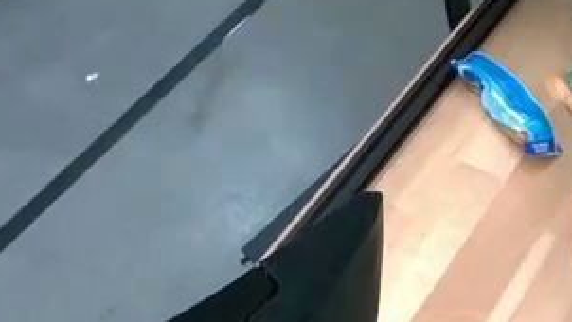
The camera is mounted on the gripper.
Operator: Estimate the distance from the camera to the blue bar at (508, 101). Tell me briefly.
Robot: 0.51 m.
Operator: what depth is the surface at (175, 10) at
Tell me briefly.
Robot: Approximately 2.31 m.
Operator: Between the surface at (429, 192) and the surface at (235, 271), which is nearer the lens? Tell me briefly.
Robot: The surface at (429, 192) is closest.
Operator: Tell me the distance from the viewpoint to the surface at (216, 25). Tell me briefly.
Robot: 2.18 m or so.
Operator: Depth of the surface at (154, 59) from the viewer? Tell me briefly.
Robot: Depth: 2.16 m.
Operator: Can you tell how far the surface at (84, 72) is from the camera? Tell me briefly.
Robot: I'd say 2.23 m.
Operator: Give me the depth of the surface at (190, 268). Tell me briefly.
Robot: The surface at (190, 268) sits about 1.60 m away.
